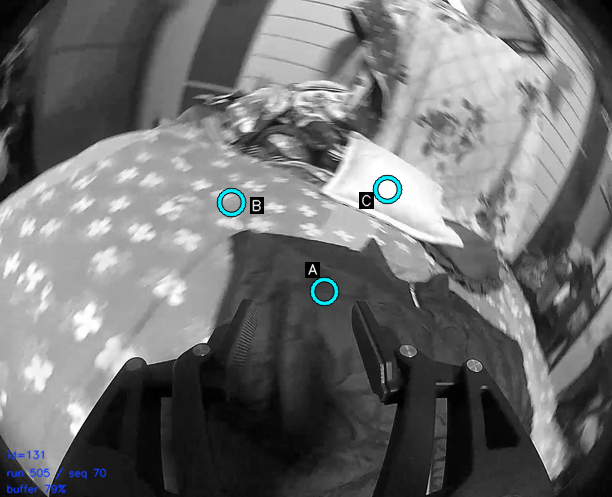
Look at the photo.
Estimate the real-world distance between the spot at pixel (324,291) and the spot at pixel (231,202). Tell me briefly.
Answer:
Roughly 9.9 inches.
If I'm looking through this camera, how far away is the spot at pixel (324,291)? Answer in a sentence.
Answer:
It's about 10.0 inches away.
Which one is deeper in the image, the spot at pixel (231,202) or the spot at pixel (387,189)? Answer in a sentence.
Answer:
That would be the spot at pixel (387,189).
